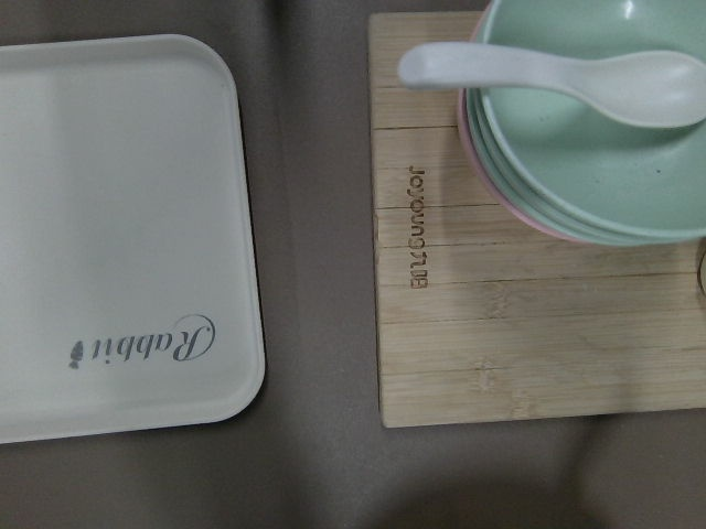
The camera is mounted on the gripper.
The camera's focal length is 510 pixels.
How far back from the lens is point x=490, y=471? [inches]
12.8 inches
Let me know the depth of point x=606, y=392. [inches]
12.2 inches
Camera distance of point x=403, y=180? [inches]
11.5 inches
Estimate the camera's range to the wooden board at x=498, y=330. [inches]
11.9 inches
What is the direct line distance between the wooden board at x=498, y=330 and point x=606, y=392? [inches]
3.1 inches
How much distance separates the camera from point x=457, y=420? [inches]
12.1 inches
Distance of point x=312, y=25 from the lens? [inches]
11.7 inches
